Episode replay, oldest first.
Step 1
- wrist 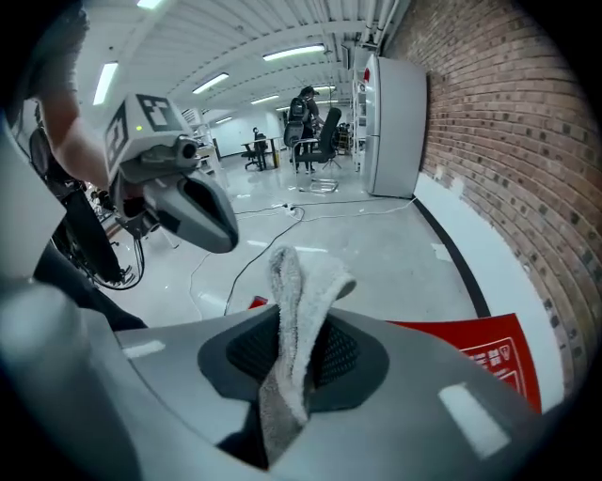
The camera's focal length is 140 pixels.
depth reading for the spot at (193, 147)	5 in
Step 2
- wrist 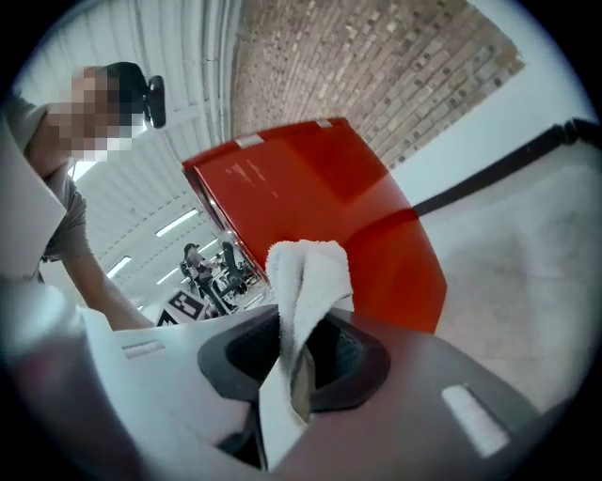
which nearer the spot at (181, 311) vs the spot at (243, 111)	the spot at (181, 311)
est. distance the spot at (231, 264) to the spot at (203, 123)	83 in
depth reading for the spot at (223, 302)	66 in
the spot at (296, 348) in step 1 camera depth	3 in
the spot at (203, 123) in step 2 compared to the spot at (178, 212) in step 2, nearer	the spot at (203, 123) in step 2
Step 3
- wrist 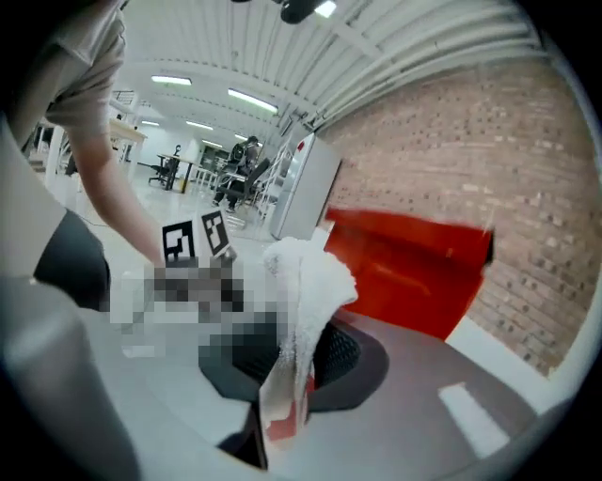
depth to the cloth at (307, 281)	3 in
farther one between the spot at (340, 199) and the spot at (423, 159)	the spot at (340, 199)
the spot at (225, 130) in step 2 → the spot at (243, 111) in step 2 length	26 in
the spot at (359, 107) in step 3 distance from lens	70 in
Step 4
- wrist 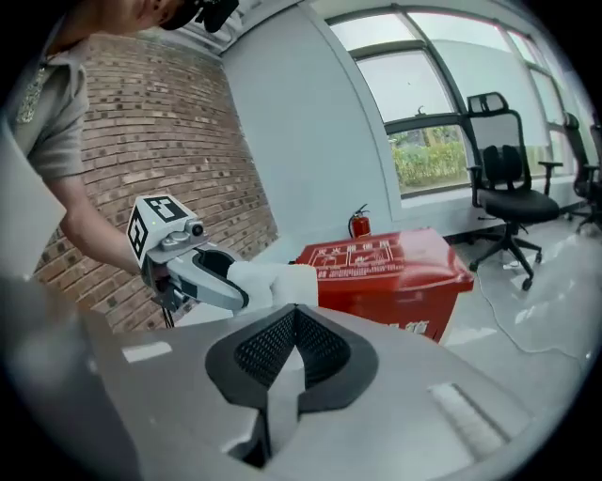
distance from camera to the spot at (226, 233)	36 in
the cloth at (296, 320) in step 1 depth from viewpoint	3 in
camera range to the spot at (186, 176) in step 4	27 in
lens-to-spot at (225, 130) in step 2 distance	74 in
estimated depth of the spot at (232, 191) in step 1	89 in
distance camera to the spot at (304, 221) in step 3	79 in
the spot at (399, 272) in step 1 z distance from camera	28 in
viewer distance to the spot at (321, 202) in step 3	79 in
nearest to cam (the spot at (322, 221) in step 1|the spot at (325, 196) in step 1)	the spot at (322, 221) in step 1
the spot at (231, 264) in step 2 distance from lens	73 in
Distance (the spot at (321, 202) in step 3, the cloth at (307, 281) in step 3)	80 in
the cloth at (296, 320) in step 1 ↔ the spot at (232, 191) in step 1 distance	102 in
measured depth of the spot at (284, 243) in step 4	57 in
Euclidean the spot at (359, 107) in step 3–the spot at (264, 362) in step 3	117 in
